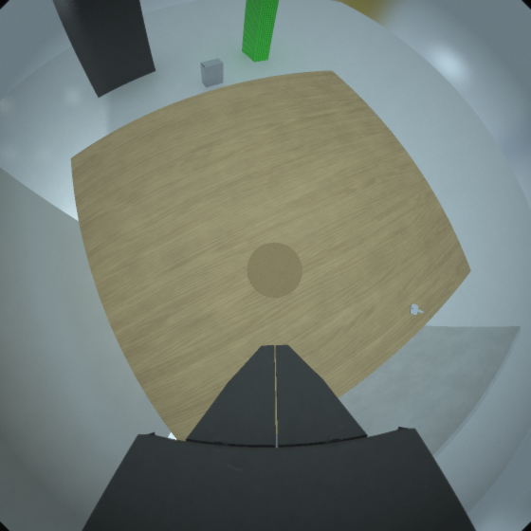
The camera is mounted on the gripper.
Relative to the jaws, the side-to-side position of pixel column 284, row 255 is 2 cm right.
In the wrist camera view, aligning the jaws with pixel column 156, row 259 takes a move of 22 cm left and 2 cm up.
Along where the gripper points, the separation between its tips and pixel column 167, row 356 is 21 cm.
